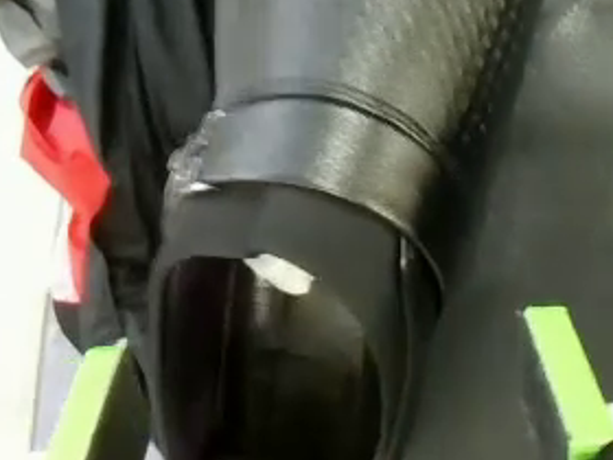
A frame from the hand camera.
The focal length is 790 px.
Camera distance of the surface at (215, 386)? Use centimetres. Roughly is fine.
24 cm
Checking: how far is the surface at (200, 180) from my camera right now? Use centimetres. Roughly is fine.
19 cm
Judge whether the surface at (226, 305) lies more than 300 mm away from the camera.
no
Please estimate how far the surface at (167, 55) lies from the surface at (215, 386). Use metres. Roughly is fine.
0.49 m
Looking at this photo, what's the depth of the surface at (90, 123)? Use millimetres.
752 mm
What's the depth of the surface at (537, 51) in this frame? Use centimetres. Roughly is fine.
23 cm
